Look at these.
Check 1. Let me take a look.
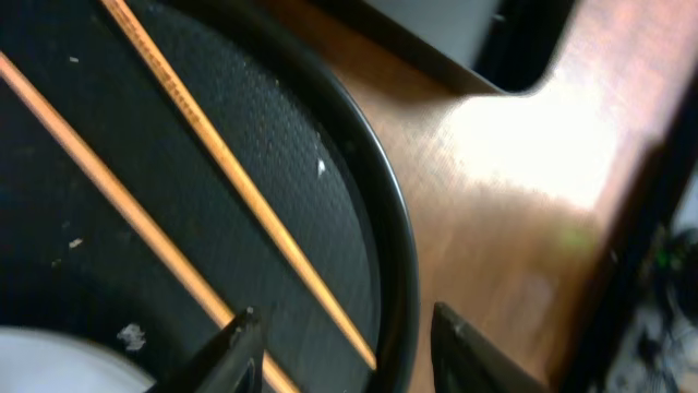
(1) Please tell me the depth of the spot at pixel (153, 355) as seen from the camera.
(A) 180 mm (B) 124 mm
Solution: A
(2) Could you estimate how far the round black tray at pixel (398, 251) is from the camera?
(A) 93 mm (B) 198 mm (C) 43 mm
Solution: B
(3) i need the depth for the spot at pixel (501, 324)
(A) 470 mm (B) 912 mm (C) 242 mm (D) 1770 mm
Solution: C
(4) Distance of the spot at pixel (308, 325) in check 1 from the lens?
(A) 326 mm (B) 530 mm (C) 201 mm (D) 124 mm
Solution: C
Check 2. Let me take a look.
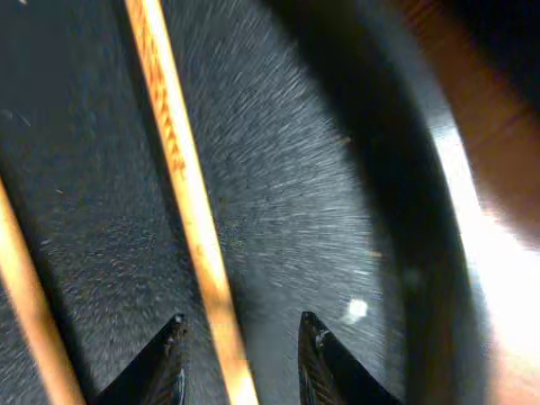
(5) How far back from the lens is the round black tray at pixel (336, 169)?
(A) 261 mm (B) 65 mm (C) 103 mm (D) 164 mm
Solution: C
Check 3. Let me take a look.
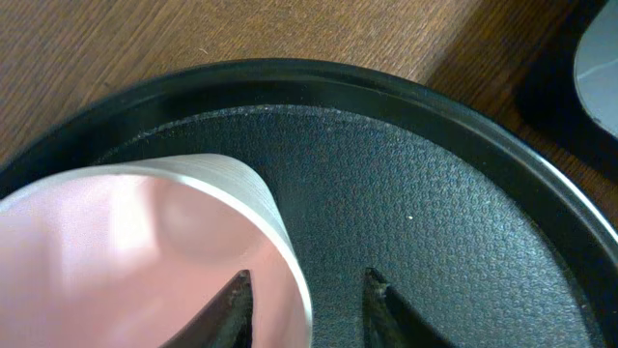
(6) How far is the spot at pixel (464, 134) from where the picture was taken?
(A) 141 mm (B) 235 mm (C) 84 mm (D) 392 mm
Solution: A
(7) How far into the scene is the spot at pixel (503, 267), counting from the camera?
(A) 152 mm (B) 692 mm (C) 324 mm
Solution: A
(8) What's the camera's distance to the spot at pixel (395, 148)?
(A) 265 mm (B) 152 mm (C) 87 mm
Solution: B
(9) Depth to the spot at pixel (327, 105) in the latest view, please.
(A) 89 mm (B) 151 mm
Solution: B
